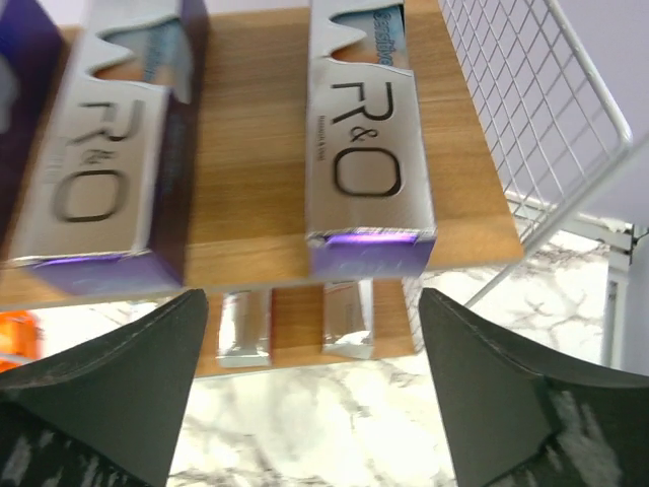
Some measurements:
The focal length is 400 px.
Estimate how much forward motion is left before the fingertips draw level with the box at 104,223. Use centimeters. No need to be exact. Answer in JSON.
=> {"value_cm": 2}
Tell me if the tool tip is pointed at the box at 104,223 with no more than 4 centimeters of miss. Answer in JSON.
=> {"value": false}
